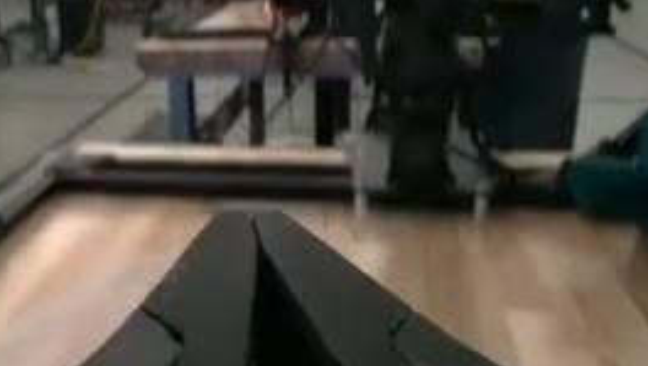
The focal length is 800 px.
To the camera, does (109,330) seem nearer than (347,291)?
No

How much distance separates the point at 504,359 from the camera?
1.700 ft

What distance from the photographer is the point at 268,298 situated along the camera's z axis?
0.285ft

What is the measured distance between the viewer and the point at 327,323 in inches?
2.94

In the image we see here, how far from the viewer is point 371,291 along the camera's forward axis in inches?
3.26

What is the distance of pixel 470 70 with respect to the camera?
2.323 feet

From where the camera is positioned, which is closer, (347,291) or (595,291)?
(347,291)

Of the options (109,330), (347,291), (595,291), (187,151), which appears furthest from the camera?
(187,151)

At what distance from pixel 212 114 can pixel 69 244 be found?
1.384m

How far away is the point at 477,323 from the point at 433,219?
0.612 feet

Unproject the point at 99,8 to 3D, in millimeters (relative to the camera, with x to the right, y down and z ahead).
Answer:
(-1543, -1193, 5234)

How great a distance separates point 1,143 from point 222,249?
419.4 cm

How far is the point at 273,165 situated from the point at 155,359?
2.534ft

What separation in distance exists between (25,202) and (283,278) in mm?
701

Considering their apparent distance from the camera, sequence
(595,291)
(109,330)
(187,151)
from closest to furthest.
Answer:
(109,330)
(595,291)
(187,151)

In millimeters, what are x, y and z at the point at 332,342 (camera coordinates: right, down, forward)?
(0, 14, 71)

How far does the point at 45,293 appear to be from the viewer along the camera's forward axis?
0.584 m

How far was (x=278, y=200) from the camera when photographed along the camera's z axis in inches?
30.91

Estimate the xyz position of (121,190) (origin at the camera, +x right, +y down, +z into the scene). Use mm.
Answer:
(-208, 8, 797)

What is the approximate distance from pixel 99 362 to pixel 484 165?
73.8 centimetres

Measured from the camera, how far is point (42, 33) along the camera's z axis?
5.304 metres

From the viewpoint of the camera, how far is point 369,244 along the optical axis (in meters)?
0.686

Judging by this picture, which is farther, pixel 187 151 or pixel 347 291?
pixel 187 151
